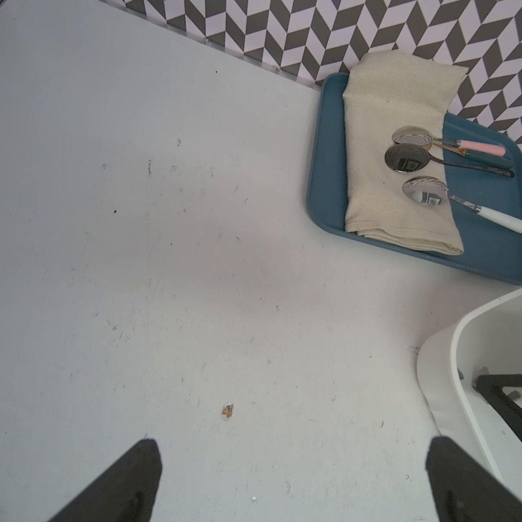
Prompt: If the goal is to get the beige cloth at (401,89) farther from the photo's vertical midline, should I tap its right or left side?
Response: left

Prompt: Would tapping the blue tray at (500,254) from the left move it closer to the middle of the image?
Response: no

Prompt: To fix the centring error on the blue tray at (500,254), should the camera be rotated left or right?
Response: right

